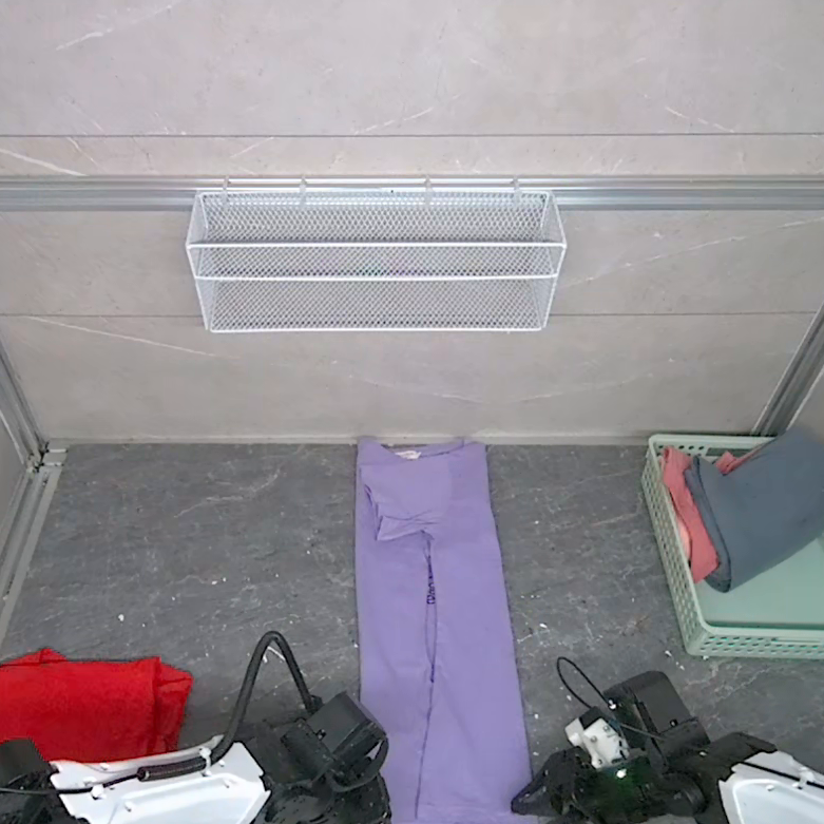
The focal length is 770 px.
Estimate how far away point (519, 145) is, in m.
0.902
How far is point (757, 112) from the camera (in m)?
0.873
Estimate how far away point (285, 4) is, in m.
0.791
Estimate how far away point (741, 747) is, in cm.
65.1
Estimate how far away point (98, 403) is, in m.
1.202
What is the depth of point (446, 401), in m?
1.202
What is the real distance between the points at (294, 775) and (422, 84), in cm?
73.0
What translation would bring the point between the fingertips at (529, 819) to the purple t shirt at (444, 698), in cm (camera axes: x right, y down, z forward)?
-8.3, -10.8, 9.7
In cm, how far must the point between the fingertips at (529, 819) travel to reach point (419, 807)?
12.0
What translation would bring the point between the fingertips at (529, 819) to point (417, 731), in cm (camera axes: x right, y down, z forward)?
-11.8, -7.5, 7.5
